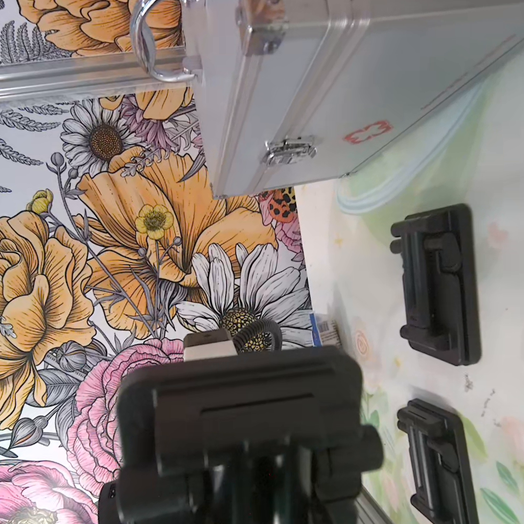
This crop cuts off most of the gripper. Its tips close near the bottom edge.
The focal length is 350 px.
To line the gripper up with the silver first-aid case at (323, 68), it should move 2.8 cm to the right and 11.1 cm up.
The along-axis distance from the fingertips to the silver first-aid case works out to 13.5 cm.
